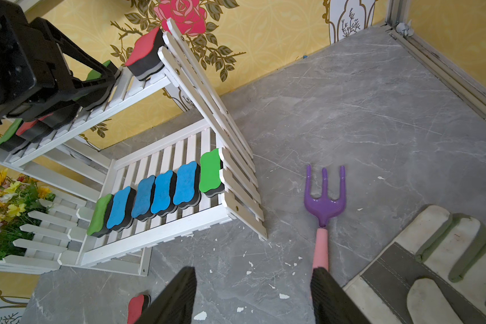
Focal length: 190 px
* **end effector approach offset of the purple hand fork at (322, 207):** 21.9 cm
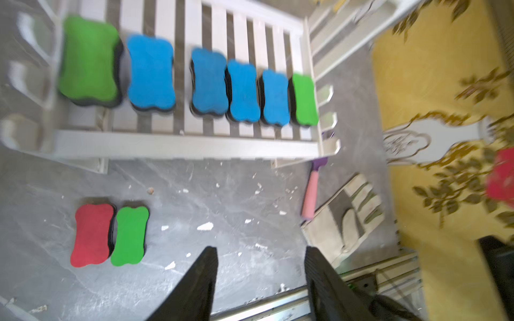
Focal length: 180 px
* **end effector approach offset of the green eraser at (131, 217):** 12.6 cm
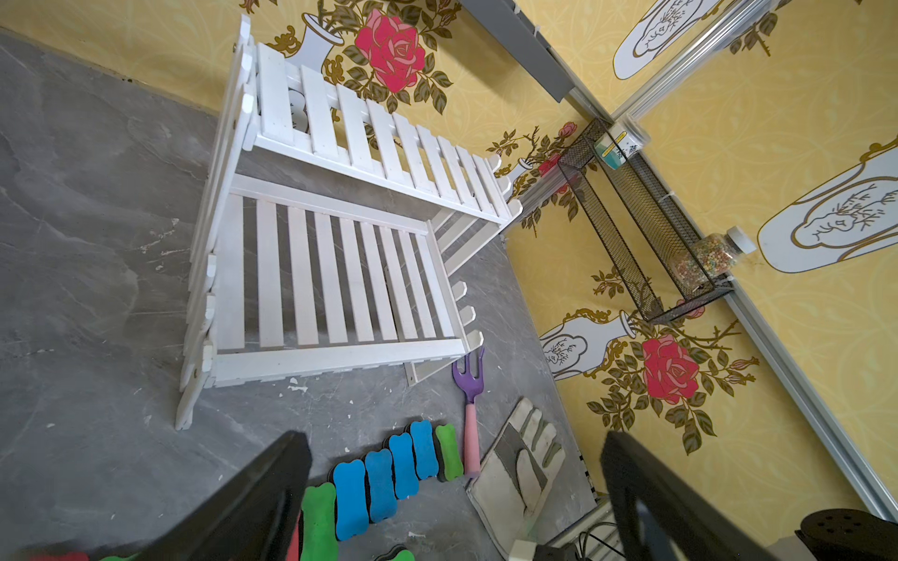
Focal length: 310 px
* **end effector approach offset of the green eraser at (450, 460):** 23.6 cm
